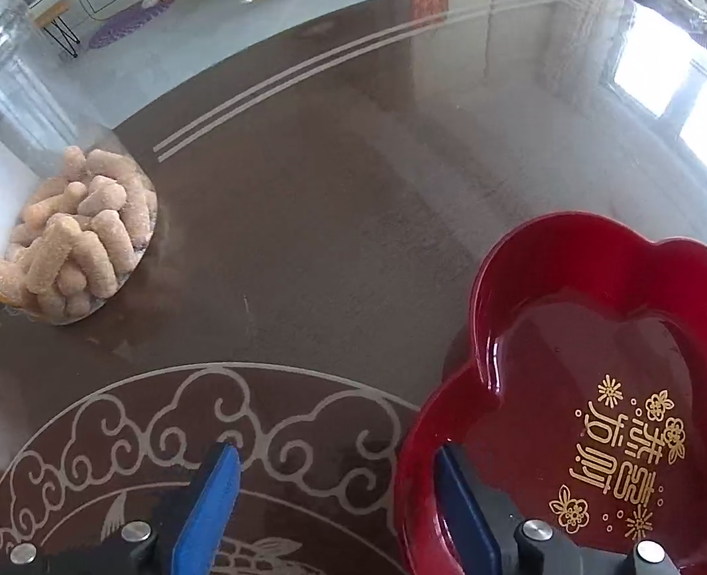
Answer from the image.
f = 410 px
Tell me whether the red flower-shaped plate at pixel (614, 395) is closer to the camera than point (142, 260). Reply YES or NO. YES
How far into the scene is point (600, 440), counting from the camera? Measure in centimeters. 12.8 centimeters, roughly.
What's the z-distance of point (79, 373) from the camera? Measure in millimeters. It's 169 millimeters away.
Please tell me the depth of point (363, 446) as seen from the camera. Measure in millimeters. Maybe 143 millimeters.
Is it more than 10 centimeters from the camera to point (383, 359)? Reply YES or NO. YES
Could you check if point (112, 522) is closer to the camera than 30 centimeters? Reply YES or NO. YES
